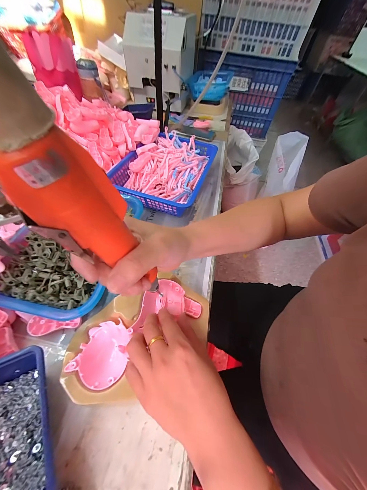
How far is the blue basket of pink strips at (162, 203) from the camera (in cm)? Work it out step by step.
Edge pixels: (107, 174), (207, 174)
True size ≈ 26.5 cm
Size in pixels = 207 - 107 = 100 px
Focal length ≈ 180 px
Distance from the camera = focal length · true size / size in pixels = 180 · 26.5 / 100 = 47.7 cm
